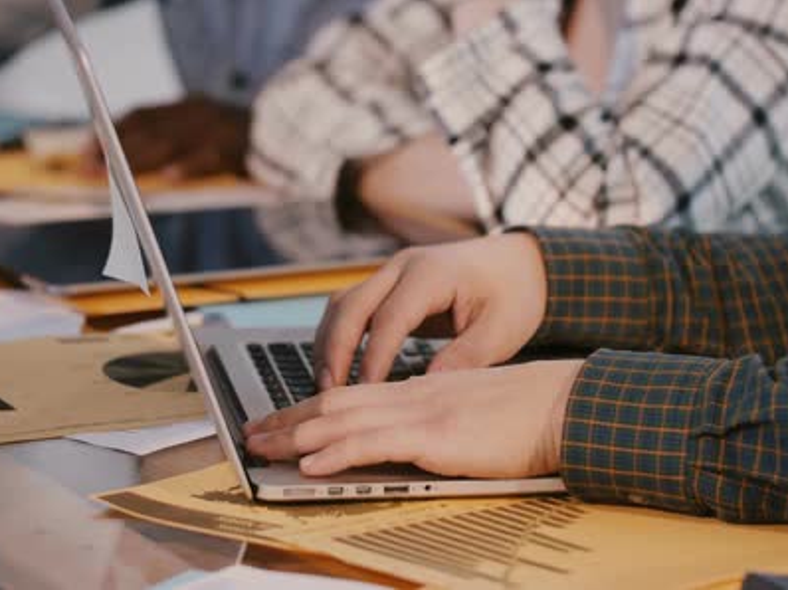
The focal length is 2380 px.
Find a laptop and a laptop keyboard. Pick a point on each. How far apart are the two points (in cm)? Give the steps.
Laptop: pixel (260, 353), depth: about 101.3 cm
Laptop keyboard: pixel (303, 373), depth: about 98.7 cm
Difference across the image: about 2.2 cm
Depth difference = 101.3 - 98.7 = 2.6 cm
Total distance = sqrt(difference across the image^2 + depth difference^2) = sqrt(2.2^2 + 2.6^2) = 3.4 cm
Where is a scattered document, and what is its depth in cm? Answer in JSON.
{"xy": [147, 438], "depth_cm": 92.7}
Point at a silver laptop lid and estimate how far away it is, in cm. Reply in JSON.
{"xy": [137, 214], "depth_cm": 85.6}
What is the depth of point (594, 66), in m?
1.489
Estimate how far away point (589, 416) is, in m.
0.877
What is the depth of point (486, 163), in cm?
133.8
